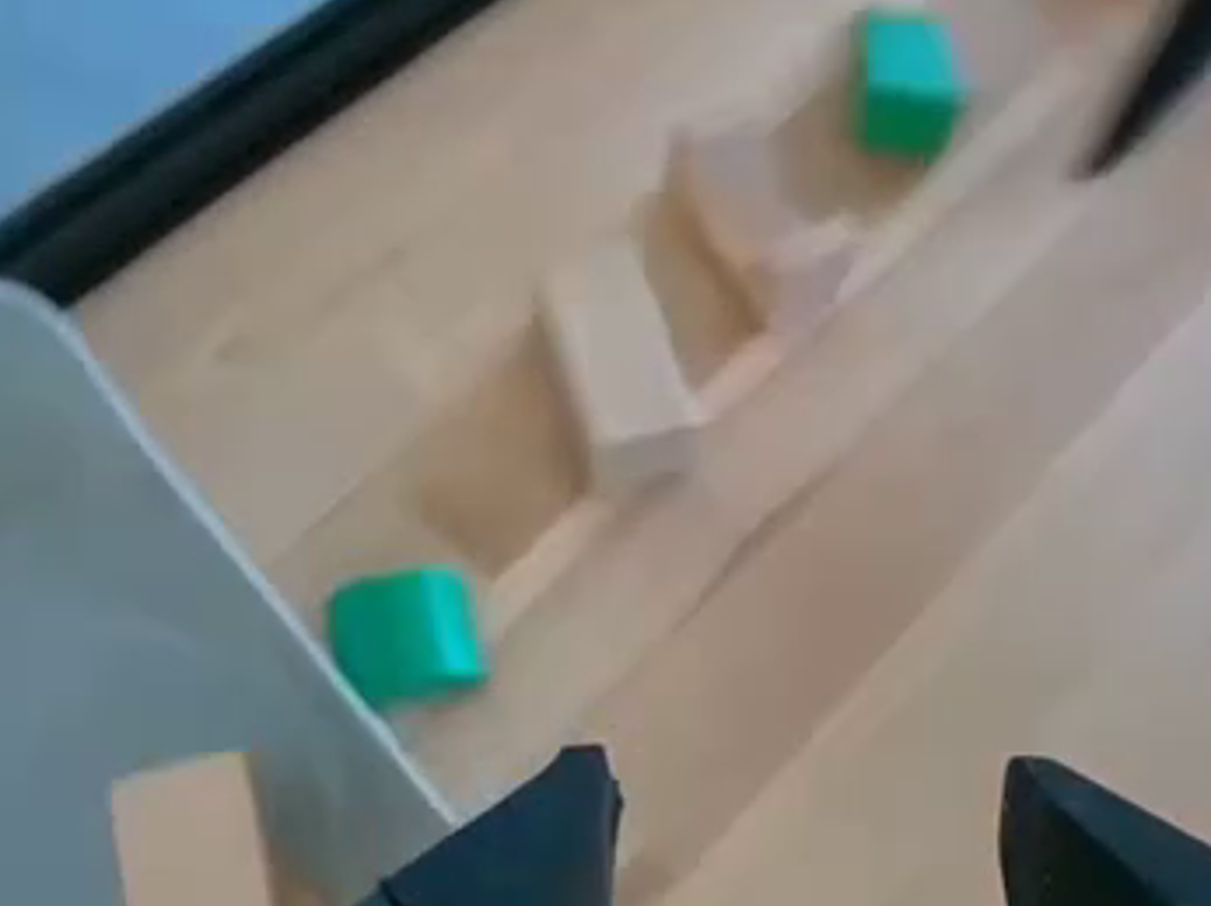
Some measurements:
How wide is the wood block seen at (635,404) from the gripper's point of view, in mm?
about 31 millimeters

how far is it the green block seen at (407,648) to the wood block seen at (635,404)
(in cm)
about 9.0 centimeters

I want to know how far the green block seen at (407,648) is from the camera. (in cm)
about 29.3 centimeters

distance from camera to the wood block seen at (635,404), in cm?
about 31.0 centimeters

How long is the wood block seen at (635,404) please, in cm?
about 6.6 centimeters

